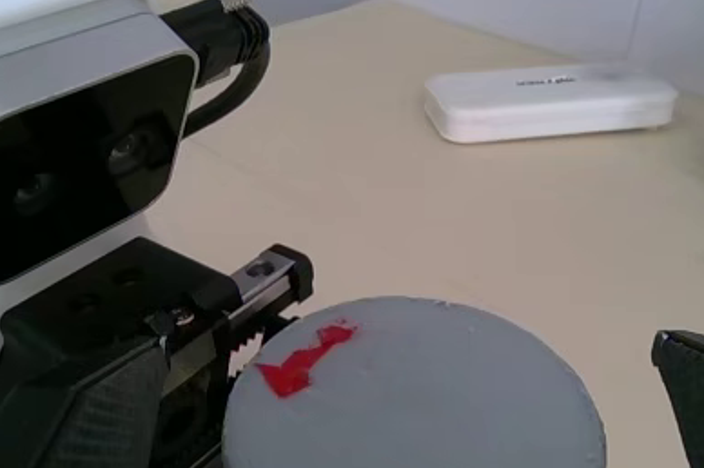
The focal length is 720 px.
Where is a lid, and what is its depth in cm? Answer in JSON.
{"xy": [416, 448], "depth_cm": 9.3}
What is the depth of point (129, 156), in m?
0.124
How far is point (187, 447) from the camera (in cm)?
13.6
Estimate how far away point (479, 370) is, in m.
0.106
